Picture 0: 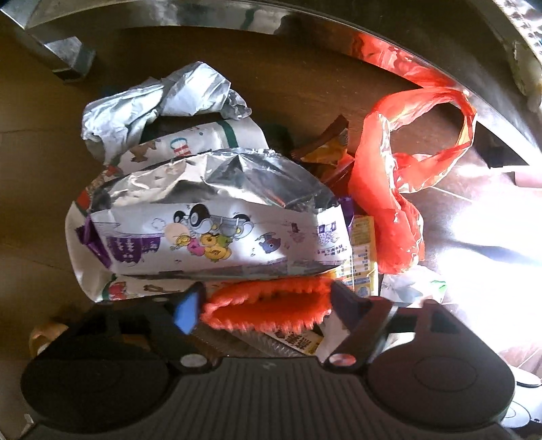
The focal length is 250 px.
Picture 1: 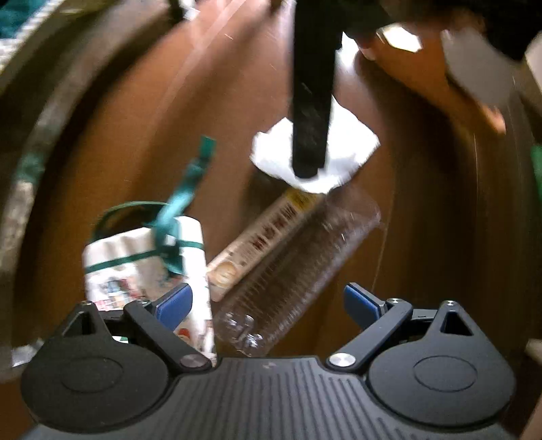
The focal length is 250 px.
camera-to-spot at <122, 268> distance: 22 cm
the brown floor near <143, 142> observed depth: 27 cm
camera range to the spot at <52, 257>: 24 cm
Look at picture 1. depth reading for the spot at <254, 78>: 29 cm
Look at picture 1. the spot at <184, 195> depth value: 26 cm
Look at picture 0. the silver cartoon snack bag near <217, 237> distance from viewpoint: 14 cm
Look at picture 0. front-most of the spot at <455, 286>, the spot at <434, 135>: the spot at <434, 135>
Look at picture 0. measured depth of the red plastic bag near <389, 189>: 19 cm
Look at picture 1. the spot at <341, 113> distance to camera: 28 cm
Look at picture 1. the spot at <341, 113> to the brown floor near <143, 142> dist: 24 cm
